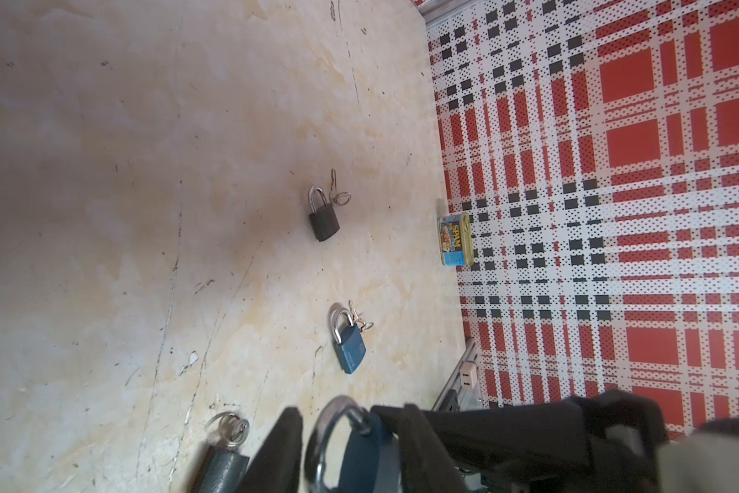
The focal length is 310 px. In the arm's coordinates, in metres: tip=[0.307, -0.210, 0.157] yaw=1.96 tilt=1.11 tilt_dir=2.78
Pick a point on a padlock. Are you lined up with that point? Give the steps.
Padlock: pixel (324, 219)
Going straight down, the gripper lands at: (138, 385)
Gap right in the picture ≈ 0.141 m
Gap up in the picture ≈ 0.130 m
Picture right, in the arm's axes = (cos(yaw), sin(yaw)) = (cos(1.96), sin(1.96)) = (-0.379, 0.925)
Picture up, in the arm's axes = (-sin(yaw), cos(yaw)) = (-0.925, -0.379)
Move = gap right × picture right + gap up × picture up = 0.141 × (-0.379, 0.925) + 0.130 × (-0.925, -0.379) = (-0.174, 0.081) m
New position = tip + move = (0.307, -0.210) + (-0.174, 0.081) = (0.133, -0.129) m
Length of the move = √((-0.174)² + 0.081²) = 0.192 m
Lined up (within 0.02 m)? 0.192 ≥ 0.02, so no
